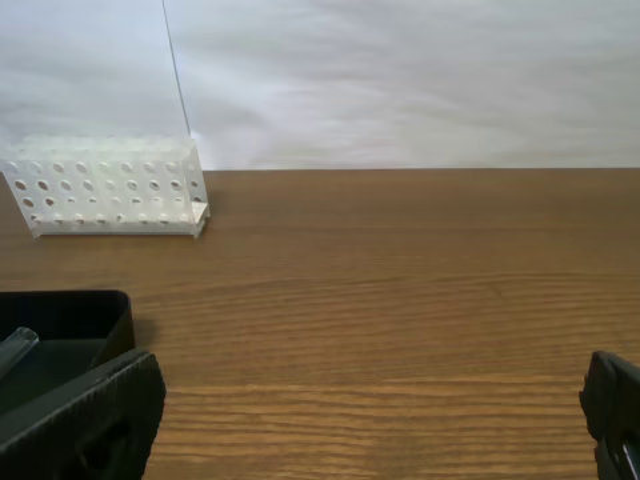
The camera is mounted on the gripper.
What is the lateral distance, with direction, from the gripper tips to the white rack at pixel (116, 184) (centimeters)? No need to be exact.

Left: 27 centimeters.

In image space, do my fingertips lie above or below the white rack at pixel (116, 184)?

Below.

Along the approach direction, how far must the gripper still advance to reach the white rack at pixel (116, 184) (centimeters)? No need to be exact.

30 centimeters.

